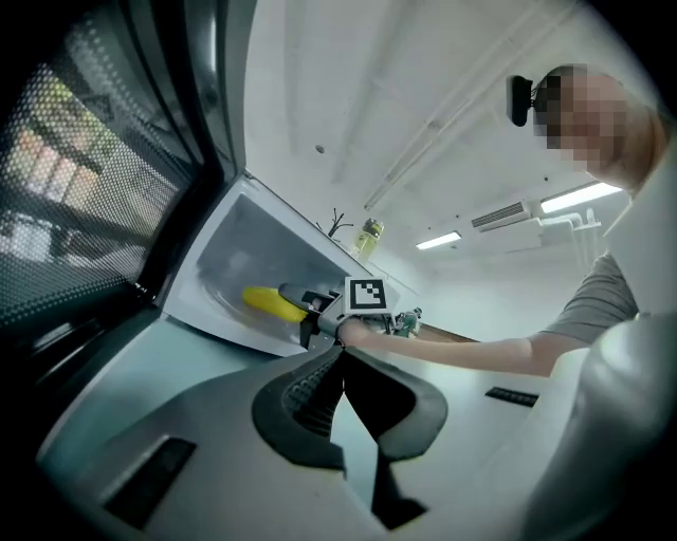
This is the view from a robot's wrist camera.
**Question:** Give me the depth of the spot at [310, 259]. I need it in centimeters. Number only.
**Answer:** 31.0

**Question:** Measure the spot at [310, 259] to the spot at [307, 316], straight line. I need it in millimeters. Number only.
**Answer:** 111

